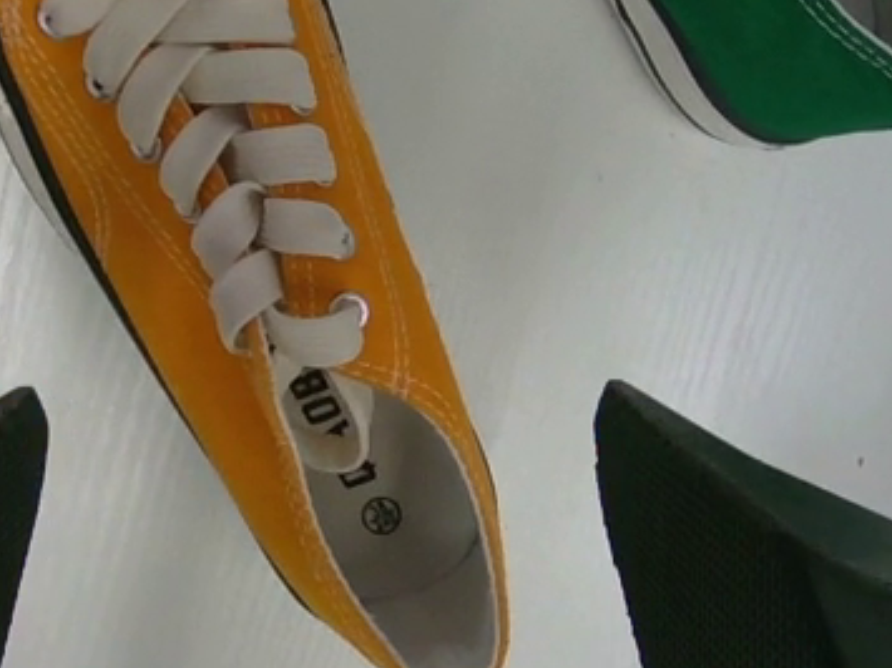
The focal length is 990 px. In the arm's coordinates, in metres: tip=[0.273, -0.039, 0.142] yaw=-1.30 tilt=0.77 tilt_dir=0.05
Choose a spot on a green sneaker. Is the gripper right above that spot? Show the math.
Green sneaker: at (780, 3)
Where the gripper would land: (254, 331)
Offset right in the picture: about 0.131 m
Offset up in the picture: about 0.074 m
Picture right, in the arm's axes = (cos(yaw), sin(yaw)) = (cos(-1.30), sin(-1.30)) = (0.267, -0.964)
Picture up, in the arm's axes = (-sin(yaw), cos(yaw)) = (0.964, 0.267)
Move = offset right * picture right + offset up * picture up = 0.131 * (0.267, -0.964) + 0.074 * (0.964, 0.267) = (0.106, -0.107) m
Goal = tip + move = (0.273, -0.039) + (0.106, -0.107) = (0.379, -0.146) m
Length of the move = sqrt(0.106^2 + (-0.107)^2) = 0.151 m
Lined up (within 0.02 m)? 0.151 >= 0.02, so no
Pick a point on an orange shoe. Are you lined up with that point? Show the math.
Orange shoe: at (162, 76)
Where the gripper would land: (254, 331)
Offset right in the picture: about -0.018 m
Offset up in the picture: about 0.054 m
Picture right, in the arm's axes = (cos(yaw), sin(yaw)) = (cos(-1.30), sin(-1.30)) = (0.267, -0.964)
Picture up, in the arm's axes = (-sin(yaw), cos(yaw)) = (0.964, 0.267)
Move = offset right * picture right + offset up * picture up = -0.018 * (0.267, -0.964) + 0.054 * (0.964, 0.267) = (0.047, 0.032) m
Goal = tip + move = (0.273, -0.039) + (0.047, 0.032) = (0.320, -0.007) m
Length of the move = sqrt(0.047^2 + 0.032^2) = 0.057 m
Lined up (within 0.02 m)? 0.057 >= 0.02, so no
